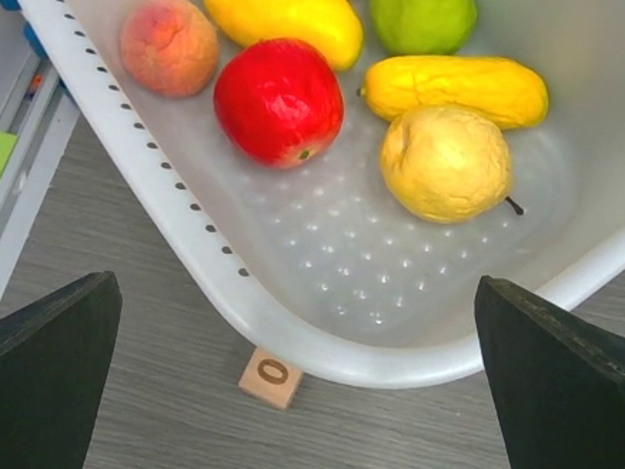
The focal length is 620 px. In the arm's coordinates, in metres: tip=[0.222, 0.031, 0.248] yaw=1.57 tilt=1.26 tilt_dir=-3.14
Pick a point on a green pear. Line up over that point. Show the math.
Green pear: at (421, 0)
Spot straight below the gripper: (295, 353)
Error right in the picture ≈ 0.078 m
Error up in the picture ≈ 0.235 m
Picture right, in the arm's axes = (cos(yaw), sin(yaw)) = (cos(1.57), sin(1.57)) = (0.001, 1.000)
Picture up, in the arm's axes = (-sin(yaw), cos(yaw)) = (-1.000, 0.001)
Move = error right × picture right + error up × picture up = 0.078 × (0.001, 1.000) + 0.235 × (-1.000, 0.001) = (-0.235, 0.078) m
Target = tip + move = (0.222, 0.031) + (-0.235, 0.078) = (-0.013, 0.109) m
Length of the move = √((-0.235)² + 0.078²) = 0.248 m
Already lined up (within 0.02 m)? 0.248 ≥ 0.02, so no
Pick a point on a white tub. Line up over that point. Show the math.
White tub: at (338, 281)
Spot straight below the gripper: (295, 353)
Error right in the picture ≈ 0.026 m
Error up in the picture ≈ 0.069 m
Picture right, in the arm's axes = (cos(yaw), sin(yaw)) = (cos(1.57), sin(1.57)) = (0.001, 1.000)
Picture up, in the arm's axes = (-sin(yaw), cos(yaw)) = (-1.000, 0.001)
Move = error right × picture right + error up × picture up = 0.026 × (0.001, 1.000) + 0.069 × (-1.000, 0.001) = (-0.069, 0.026) m
Target = tip + move = (0.222, 0.031) + (-0.069, 0.026) = (0.153, 0.057) m
Length of the move = √((-0.069)² + 0.026²) = 0.074 m
Already lined up (within 0.02 m)? 0.074 ≥ 0.02, so no
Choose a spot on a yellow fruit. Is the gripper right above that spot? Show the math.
Yellow fruit: at (267, 0)
Spot straight below the gripper: (295, 353)
Error right in the picture ≈ -0.021 m
Error up in the picture ≈ 0.244 m
Picture right, in the arm's axes = (cos(yaw), sin(yaw)) = (cos(1.57), sin(1.57)) = (0.001, 1.000)
Picture up, in the arm's axes = (-sin(yaw), cos(yaw)) = (-1.000, 0.001)
Move = error right × picture right + error up × picture up = -0.021 × (0.001, 1.000) + 0.244 × (-1.000, 0.001) = (-0.244, -0.021) m
Target = tip + move = (0.222, 0.031) + (-0.244, -0.021) = (-0.022, 0.010) m
Length of the move = √((-0.244)² + (-0.021)²) = 0.245 m
Lined up (within 0.02 m)? 0.245 ≥ 0.02, so no
